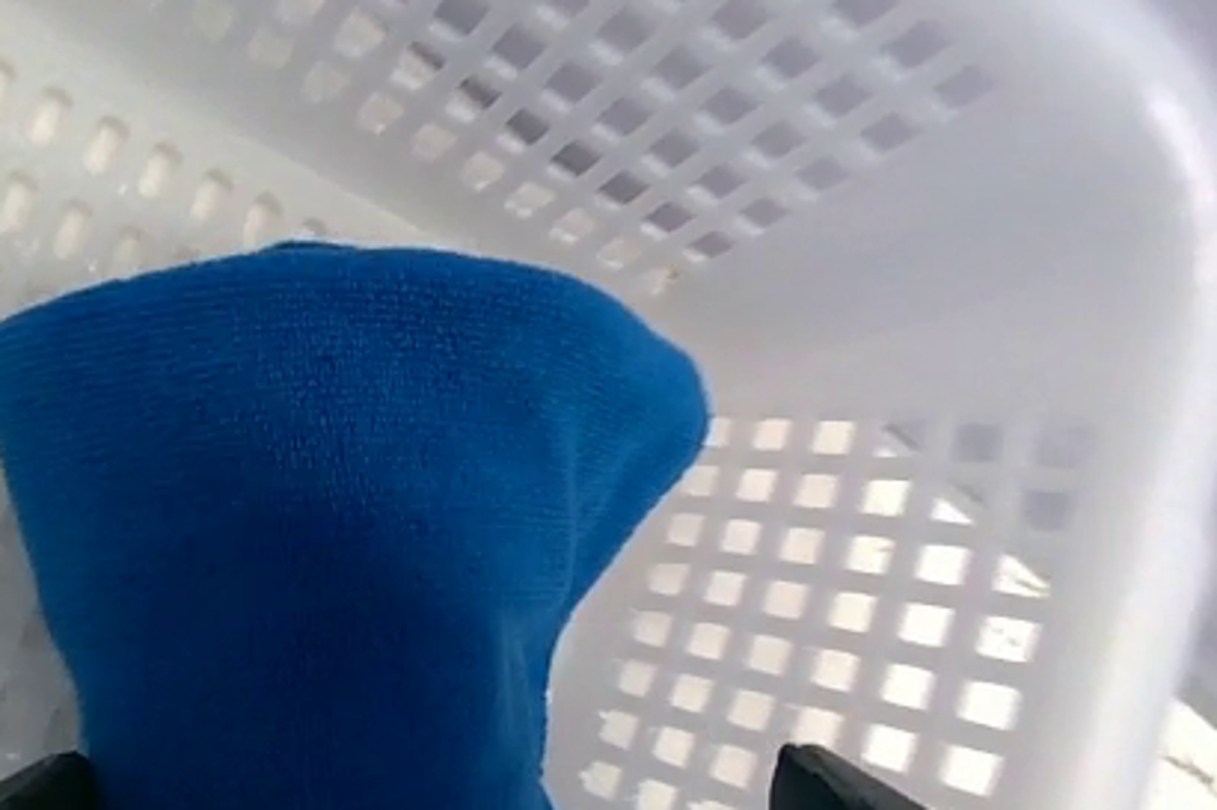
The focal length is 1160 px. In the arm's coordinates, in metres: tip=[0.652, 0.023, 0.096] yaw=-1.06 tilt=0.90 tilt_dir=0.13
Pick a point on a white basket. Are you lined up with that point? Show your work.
White basket: at (820, 102)
Going straight down, the gripper lands at: (436, 764)
Offset right in the image ≈ 0.061 m
Offset up in the image ≈ 0.094 m
Image right, in the arm's axes = (cos(yaw), sin(yaw)) = (cos(-1.06), sin(-1.06)) = (0.489, -0.872)
Image up, in the arm's axes = (-sin(yaw), cos(yaw)) = (0.872, 0.489)
Move = offset right × image right + offset up × image up = 0.061 × (0.489, -0.872) + 0.094 × (0.872, 0.489) = (0.112, -0.007) m
Target = tip + move = (0.652, 0.023) + (0.112, -0.007) = (0.764, 0.016) m
Distance to move = √(0.112² + (-0.007)²) = 0.112 m
Lined up (within 0.02 m)? 0.112 ≥ 0.02, so no
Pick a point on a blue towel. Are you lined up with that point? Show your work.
Blue towel: at (325, 488)
Going straight down, the gripper lands at: (436, 764)
Offset right in the image ≈ -0.020 m
Offset up in the image ≈ 0.034 m
Image right, in the arm's axes = (cos(yaw), sin(yaw)) = (cos(-1.06), sin(-1.06)) = (0.489, -0.872)
Image up, in the arm's axes = (-sin(yaw), cos(yaw)) = (0.872, 0.489)
Move = offset right × image right + offset up × image up = -0.020 × (0.489, -0.872) + 0.034 × (0.872, 0.489) = (0.020, 0.034) m
Target = tip + move = (0.652, 0.023) + (0.020, 0.034) = (0.672, 0.057) m
Distance to move = √(0.020² + 0.034²) = 0.039 m
Lined up (within 0.02 m)? 0.039 ≥ 0.02, so no
